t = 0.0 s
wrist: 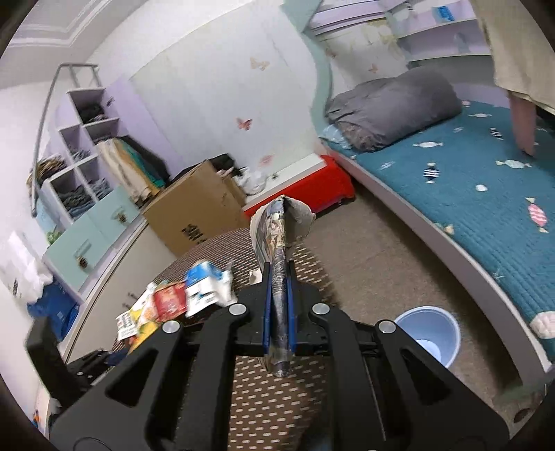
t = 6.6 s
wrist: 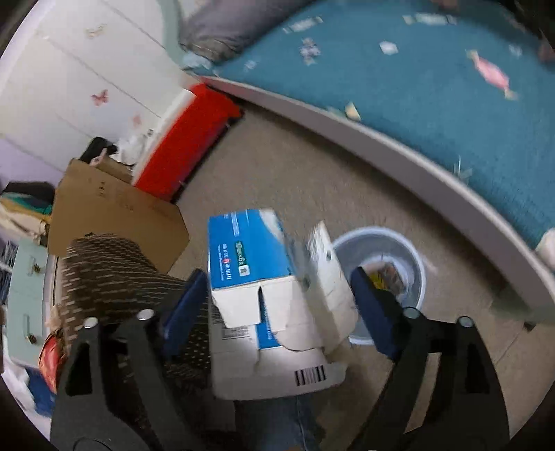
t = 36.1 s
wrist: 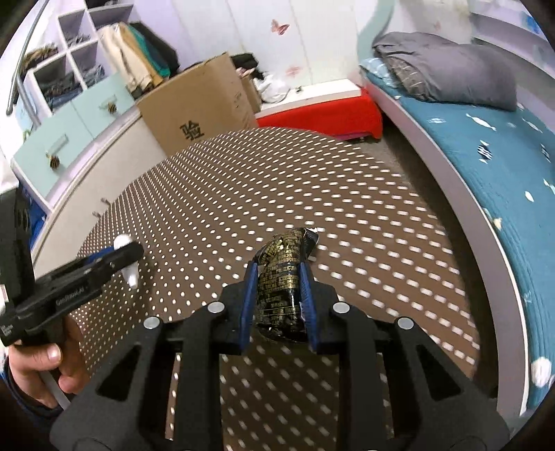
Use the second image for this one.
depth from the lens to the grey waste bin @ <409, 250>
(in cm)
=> 36.7 centimeters, roughly.
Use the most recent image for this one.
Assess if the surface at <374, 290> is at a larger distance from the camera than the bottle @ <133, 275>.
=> no
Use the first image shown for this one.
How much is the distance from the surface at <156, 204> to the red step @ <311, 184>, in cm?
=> Just about 102.8 centimeters.
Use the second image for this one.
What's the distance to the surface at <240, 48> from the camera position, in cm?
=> Roughly 72.4 centimeters.
